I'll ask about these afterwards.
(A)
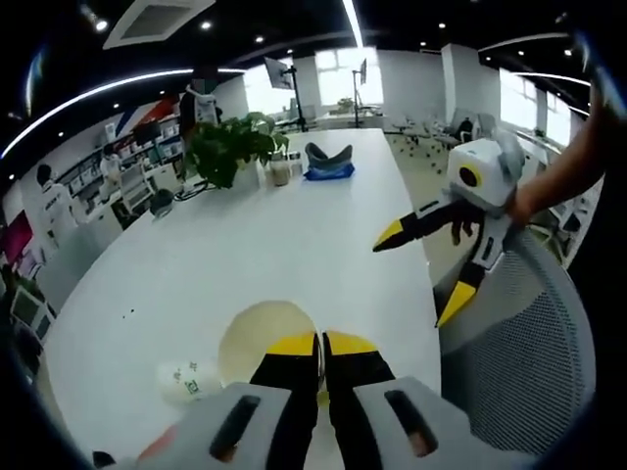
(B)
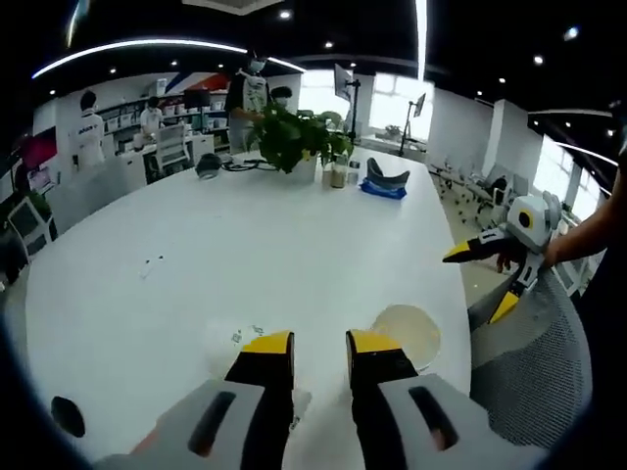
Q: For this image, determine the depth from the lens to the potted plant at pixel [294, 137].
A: roughly 601 mm
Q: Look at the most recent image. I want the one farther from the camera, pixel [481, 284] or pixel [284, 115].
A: pixel [481, 284]
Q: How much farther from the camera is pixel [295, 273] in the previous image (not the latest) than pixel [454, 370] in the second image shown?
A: 169 mm
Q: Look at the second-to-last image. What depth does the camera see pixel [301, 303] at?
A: roughly 318 mm
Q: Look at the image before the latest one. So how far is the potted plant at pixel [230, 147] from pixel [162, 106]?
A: roughly 5785 mm
